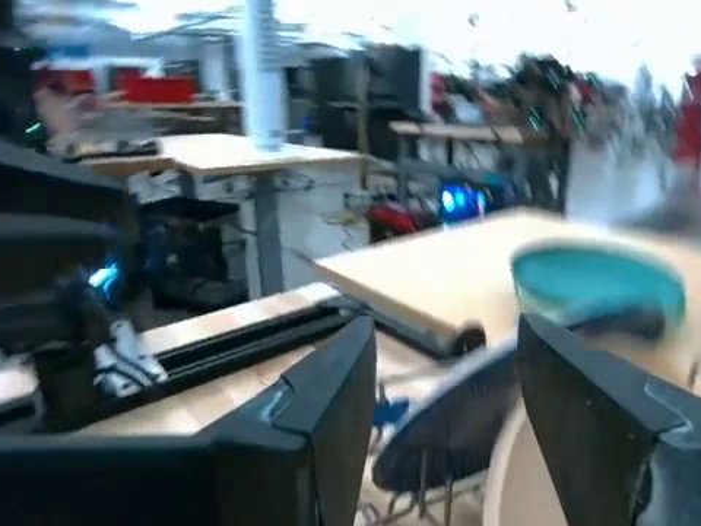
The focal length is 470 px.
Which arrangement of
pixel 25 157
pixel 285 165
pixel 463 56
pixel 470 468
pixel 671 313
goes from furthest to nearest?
pixel 463 56, pixel 285 165, pixel 671 313, pixel 470 468, pixel 25 157

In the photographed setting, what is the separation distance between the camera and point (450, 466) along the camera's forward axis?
300mm

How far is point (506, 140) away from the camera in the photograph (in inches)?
131.39

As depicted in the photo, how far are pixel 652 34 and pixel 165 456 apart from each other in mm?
5632

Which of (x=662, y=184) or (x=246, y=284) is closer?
(x=246, y=284)

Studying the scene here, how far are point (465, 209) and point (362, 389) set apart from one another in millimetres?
3261

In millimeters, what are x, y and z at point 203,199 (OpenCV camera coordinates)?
(-781, -342, 2636)

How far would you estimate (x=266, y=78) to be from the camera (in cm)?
205.4

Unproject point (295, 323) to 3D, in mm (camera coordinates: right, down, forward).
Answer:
(-79, 89, 708)

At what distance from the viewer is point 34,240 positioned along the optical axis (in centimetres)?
15.0

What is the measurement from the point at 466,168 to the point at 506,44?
4.957 ft

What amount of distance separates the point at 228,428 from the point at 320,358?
0.91 inches

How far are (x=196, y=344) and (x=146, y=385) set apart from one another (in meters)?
0.104

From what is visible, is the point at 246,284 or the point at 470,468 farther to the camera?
the point at 246,284

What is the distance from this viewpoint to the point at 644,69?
14.429ft

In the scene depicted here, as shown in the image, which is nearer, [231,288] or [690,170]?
[231,288]

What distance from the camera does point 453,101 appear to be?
3.801 metres

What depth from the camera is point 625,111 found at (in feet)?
14.955

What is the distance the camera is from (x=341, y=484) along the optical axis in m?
0.076

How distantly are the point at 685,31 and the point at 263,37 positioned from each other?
14.255 ft

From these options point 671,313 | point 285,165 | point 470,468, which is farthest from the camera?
point 285,165

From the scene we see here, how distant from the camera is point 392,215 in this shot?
315.7 cm

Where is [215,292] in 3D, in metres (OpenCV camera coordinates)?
(-0.719, 0.160, 2.634)
